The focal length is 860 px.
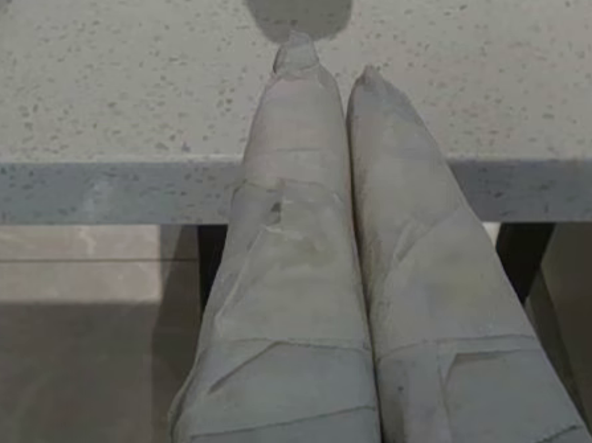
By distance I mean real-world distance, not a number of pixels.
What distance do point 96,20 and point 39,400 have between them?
0.900 m

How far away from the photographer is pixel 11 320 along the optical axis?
4.057 ft

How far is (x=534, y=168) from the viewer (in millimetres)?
350

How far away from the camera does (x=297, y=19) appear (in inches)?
15.22

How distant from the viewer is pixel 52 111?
1.111 ft

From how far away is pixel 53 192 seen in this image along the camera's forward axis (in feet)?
1.089

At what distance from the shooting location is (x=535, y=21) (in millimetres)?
398

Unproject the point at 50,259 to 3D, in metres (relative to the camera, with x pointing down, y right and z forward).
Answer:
(0.056, -0.372, 1.303)

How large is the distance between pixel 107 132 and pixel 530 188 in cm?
17.3

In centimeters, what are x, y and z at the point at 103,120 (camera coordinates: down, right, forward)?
(-4.1, -7.6, 33.8)

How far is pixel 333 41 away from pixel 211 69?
0.057 metres

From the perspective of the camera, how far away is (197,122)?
0.340m

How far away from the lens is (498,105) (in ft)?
1.188

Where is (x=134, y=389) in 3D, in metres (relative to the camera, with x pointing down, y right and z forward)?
(0.228, -0.223, 1.194)

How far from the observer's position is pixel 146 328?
1250 mm

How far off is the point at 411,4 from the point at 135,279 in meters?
0.963
